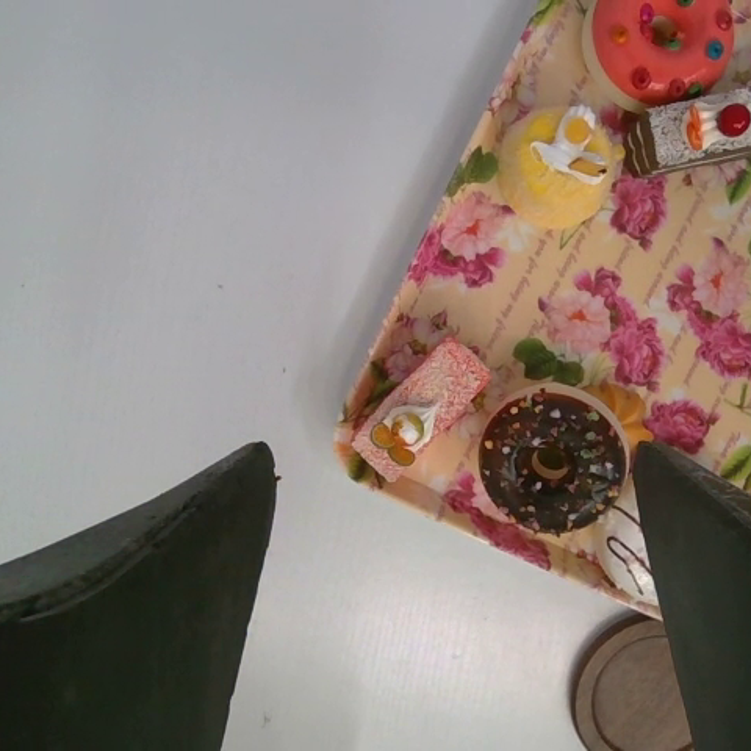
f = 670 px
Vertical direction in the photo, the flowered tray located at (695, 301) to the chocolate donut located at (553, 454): down.
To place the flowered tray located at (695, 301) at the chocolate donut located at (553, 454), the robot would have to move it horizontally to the left in the image.
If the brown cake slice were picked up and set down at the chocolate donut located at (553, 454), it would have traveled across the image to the left.
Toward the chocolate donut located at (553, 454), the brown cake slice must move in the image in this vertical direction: down.
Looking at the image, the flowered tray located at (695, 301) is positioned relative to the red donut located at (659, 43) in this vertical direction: down.
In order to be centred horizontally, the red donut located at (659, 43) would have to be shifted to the left.
